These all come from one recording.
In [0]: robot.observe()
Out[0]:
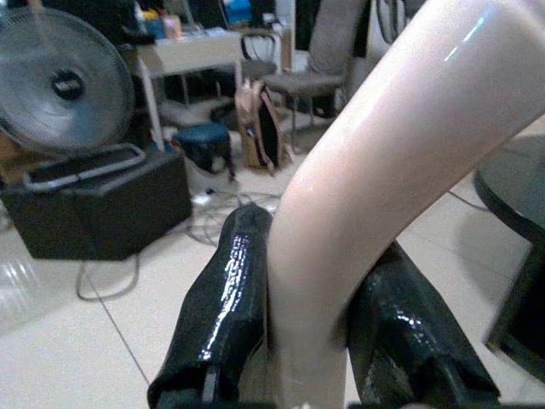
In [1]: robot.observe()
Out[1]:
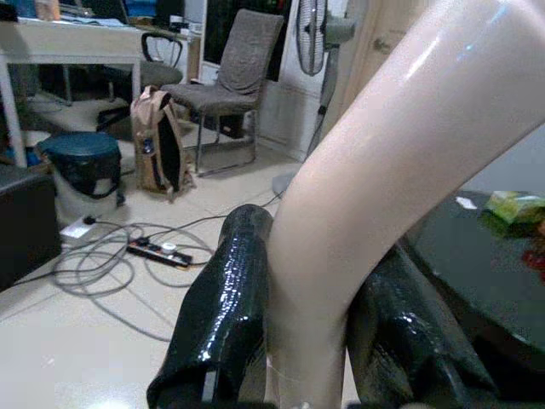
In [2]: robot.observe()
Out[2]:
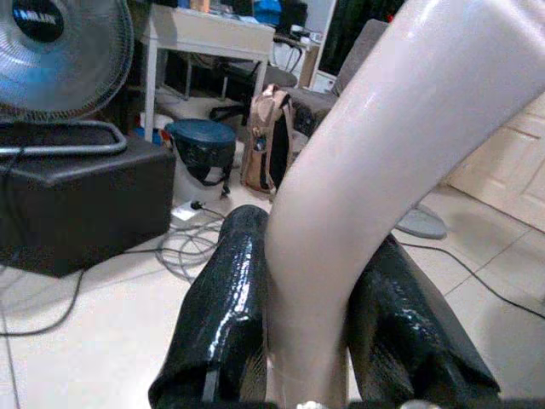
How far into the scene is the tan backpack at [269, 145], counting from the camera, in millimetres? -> ~1394 millimetres
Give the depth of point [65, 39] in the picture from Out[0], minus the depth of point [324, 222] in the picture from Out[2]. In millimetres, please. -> 993 millimetres
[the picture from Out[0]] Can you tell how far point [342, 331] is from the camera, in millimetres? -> ~74 millimetres
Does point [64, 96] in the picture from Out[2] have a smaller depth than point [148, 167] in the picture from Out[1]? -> yes
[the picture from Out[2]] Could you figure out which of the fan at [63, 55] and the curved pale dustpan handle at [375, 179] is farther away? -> the fan
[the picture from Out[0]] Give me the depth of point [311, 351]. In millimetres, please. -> ~73 millimetres
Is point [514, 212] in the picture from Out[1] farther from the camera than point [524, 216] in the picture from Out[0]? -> yes
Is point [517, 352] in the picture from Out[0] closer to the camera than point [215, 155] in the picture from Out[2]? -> yes
